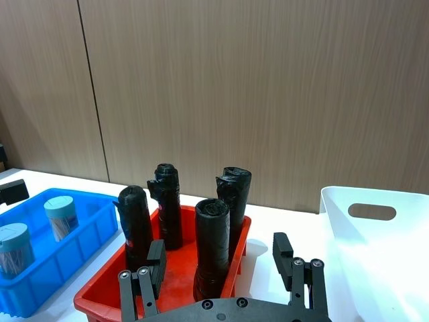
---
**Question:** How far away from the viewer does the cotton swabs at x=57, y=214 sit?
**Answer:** 477 millimeters.

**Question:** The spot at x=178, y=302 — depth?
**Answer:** 387 millimeters.

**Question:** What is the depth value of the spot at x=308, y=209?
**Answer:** 610 millimeters.

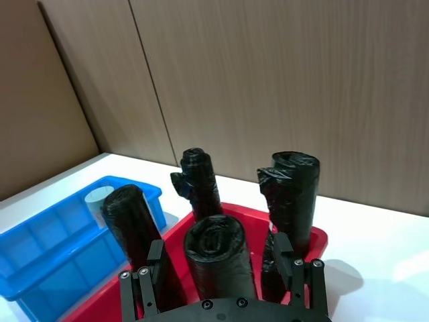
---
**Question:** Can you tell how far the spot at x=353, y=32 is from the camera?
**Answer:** 326 millimeters.

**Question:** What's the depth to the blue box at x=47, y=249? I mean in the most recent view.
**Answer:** 464 millimeters.

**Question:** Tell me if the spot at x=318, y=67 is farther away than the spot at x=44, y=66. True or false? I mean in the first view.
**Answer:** False.

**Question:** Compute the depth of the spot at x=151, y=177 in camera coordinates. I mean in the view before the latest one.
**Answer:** 712 millimeters.

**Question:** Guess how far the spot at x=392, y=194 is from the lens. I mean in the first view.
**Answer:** 454 millimeters.

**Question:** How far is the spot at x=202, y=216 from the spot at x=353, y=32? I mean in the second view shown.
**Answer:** 299 millimeters.

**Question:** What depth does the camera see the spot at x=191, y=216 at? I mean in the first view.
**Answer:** 497 millimeters.

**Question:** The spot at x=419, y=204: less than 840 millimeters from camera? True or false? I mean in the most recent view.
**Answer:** True.

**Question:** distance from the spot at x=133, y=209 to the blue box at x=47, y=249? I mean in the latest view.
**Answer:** 333 millimeters.

